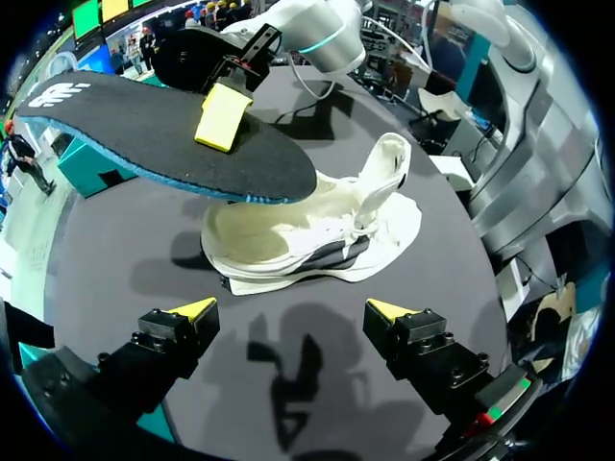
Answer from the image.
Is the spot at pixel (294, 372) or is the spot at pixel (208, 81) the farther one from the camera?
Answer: the spot at pixel (294, 372)
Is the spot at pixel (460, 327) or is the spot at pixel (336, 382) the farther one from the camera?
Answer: the spot at pixel (460, 327)
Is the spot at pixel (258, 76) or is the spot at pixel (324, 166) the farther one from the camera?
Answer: the spot at pixel (324, 166)
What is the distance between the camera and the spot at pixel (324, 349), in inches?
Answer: roughly 8.5 inches
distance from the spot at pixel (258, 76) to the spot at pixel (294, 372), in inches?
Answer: roughly 12.1 inches
